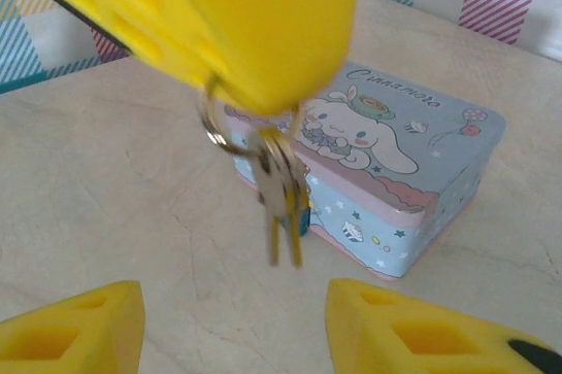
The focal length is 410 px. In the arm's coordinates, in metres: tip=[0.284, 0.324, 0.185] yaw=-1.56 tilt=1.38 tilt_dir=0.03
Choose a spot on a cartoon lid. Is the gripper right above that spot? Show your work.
Cartoon lid: at (382, 134)
Where the gripper would land: (233, 301)
Offset right in the image ≈ 0.099 m
Offset up in the image ≈ 0.181 m
Image right, in the arm's axes = (cos(yaw), sin(yaw)) = (cos(-1.56), sin(-1.56)) = (0.011, -1.000)
Image up, in the arm's axes = (-sin(yaw), cos(yaw)) = (1.000, 0.011)
Move = offset right × image right + offset up × image up = 0.099 × (0.011, -1.000) + 0.181 × (1.000, 0.011) = (0.182, -0.097) m
Target = tip + move = (0.284, 0.324) + (0.182, -0.097) = (0.466, 0.227) m
Distance to move = √(0.182² + (-0.097)²) = 0.206 m
Lined up (within 0.02 m)? 0.206 ≥ 0.02, so no
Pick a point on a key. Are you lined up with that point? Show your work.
Key: at (278, 173)
Where the gripper would land: (233, 301)
Offset right in the image ≈ 0.010 m
Offset up in the image ≈ -0.006 m, ignoring height (the point only appears above the landing spot because of the viewpoint)
Image right, in the arm's axes = (cos(yaw), sin(yaw)) = (cos(-1.56), sin(-1.56)) = (0.011, -1.000)
Image up, in the arm's axes = (-sin(yaw), cos(yaw)) = (1.000, 0.011)
Move = offset right × image right + offset up × image up = 0.010 × (0.011, -1.000) + (-0.006) × (1.000, 0.011) = (-0.006, -0.010) m
Target = tip + move = (0.284, 0.324) + (-0.006, -0.010) = (0.278, 0.314) m
Distance to move = √((-0.006)² + (-0.010)²) = 0.012 m
Lined up (within 0.02 m)? 0.012 < 0.02, so yes
